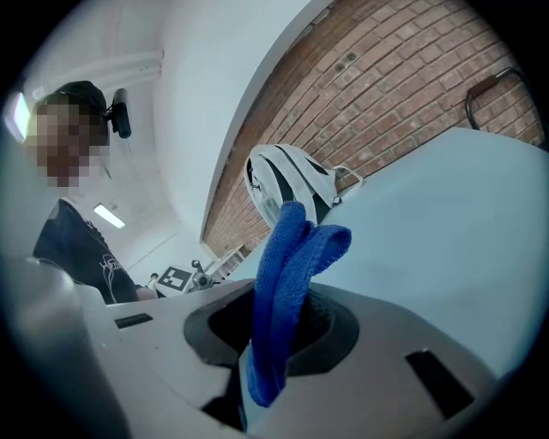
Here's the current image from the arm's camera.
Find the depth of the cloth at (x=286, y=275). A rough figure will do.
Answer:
Roughly 8 centimeters from the viewpoint.
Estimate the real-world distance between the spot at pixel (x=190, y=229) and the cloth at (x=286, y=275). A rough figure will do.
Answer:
About 396 centimeters apart.
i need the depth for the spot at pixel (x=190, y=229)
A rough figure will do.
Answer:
The camera is 324 centimeters from the spot at pixel (x=190, y=229).
